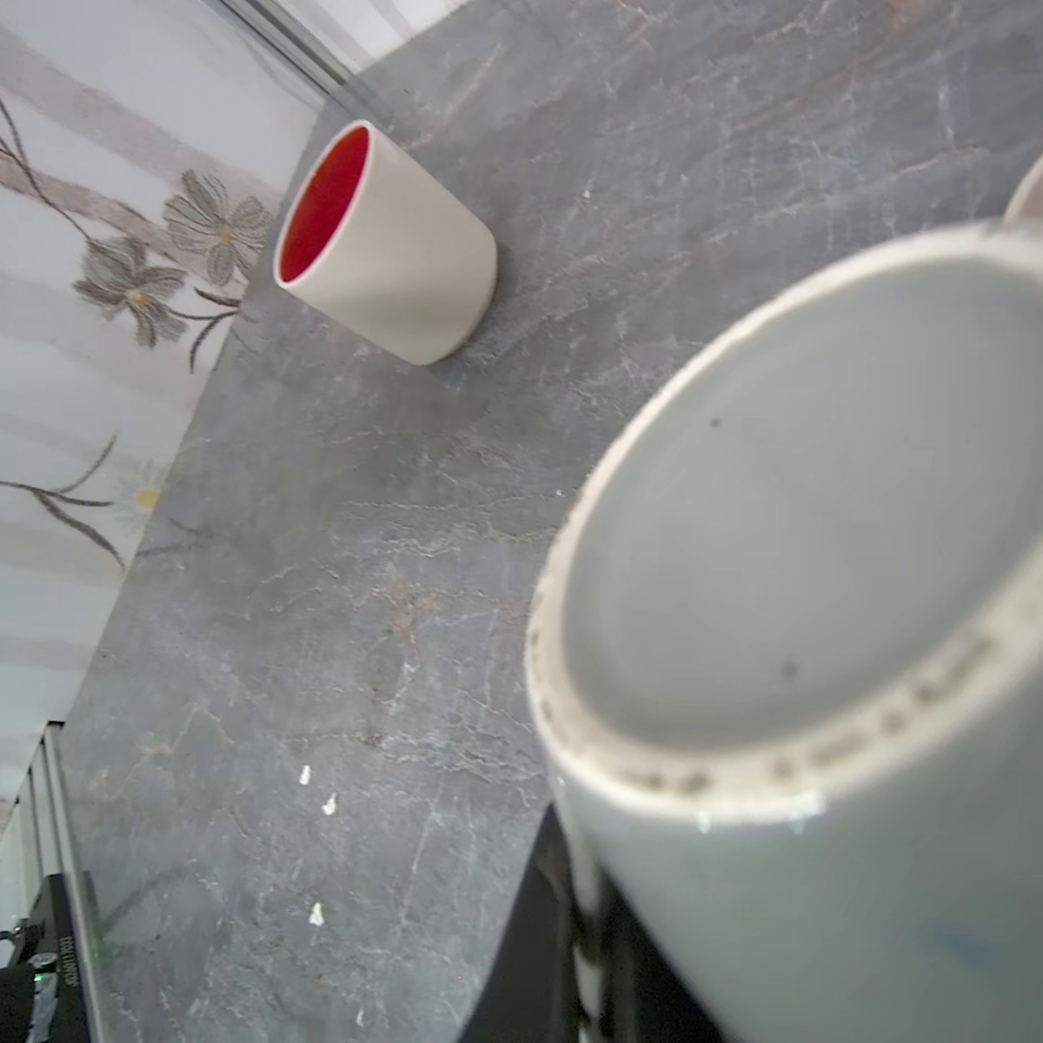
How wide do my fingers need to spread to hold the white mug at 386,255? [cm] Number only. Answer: 7.8
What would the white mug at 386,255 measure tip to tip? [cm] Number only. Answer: 11.2
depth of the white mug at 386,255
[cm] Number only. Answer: 26.9
